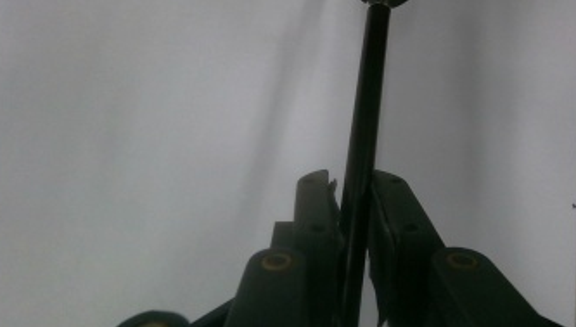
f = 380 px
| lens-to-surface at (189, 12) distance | 17cm |
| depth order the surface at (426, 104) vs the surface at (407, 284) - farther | The surface at (426, 104) |
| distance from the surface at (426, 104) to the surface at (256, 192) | 8cm |
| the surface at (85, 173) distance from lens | 15cm |
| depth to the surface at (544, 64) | 17cm |
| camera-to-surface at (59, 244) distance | 14cm |
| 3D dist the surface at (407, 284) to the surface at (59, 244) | 13cm |
